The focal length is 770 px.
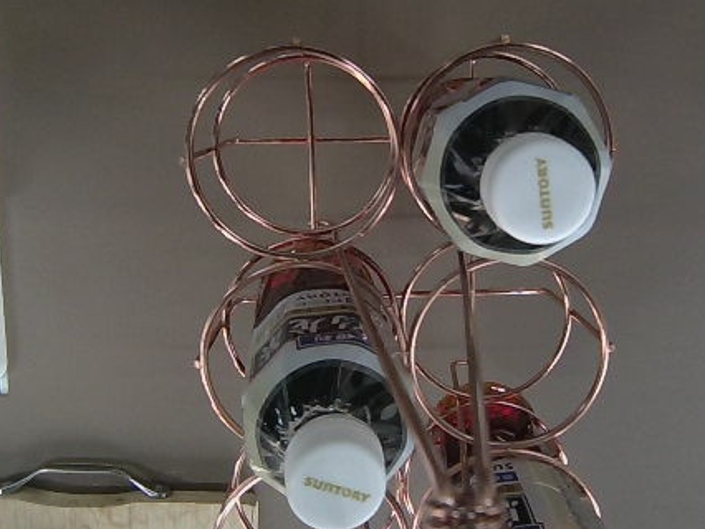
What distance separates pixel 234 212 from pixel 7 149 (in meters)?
0.146

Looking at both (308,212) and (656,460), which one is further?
(656,460)

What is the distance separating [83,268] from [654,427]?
403 mm

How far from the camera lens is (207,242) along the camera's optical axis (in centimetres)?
51.0

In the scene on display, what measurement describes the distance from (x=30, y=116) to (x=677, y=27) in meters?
0.409

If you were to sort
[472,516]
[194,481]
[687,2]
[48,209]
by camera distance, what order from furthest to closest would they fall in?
[194,481], [48,209], [687,2], [472,516]

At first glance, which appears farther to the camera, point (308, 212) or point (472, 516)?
point (308, 212)

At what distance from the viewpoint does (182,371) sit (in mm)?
532

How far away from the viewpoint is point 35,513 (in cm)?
54.7

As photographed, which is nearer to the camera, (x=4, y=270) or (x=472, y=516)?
(x=472, y=516)

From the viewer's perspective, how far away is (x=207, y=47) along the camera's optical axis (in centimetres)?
48.0

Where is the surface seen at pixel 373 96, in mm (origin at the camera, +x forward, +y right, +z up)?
(483, 13, 106)

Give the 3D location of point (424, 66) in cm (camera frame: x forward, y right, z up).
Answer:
(47.8, 4.5, 12.4)

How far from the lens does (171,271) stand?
516mm

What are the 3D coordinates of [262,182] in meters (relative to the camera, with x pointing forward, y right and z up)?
(0.499, -0.058, 0.053)

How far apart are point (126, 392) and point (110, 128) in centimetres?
17.8

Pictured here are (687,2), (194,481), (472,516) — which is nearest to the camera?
(472,516)

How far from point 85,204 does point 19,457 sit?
186 mm

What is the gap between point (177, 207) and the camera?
1.658 ft

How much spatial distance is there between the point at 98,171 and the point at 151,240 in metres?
0.055

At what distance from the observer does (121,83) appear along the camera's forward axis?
1.599 feet

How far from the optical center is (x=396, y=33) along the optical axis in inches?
18.64

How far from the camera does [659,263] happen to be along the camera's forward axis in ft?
1.648
